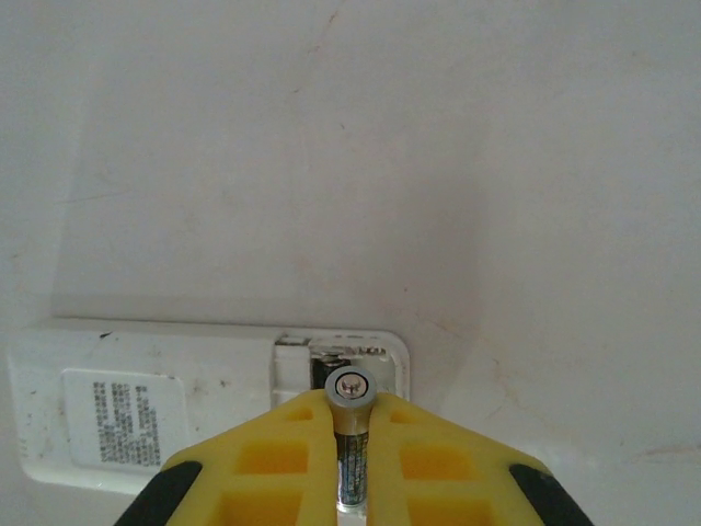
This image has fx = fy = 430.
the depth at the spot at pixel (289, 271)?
About 12.8 cm

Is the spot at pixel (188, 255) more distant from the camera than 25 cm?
No

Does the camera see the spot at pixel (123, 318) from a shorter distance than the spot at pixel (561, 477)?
No

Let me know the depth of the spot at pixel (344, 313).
About 12.5 cm

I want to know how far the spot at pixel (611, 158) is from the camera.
About 10.6 cm

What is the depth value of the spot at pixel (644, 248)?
About 10.7 cm

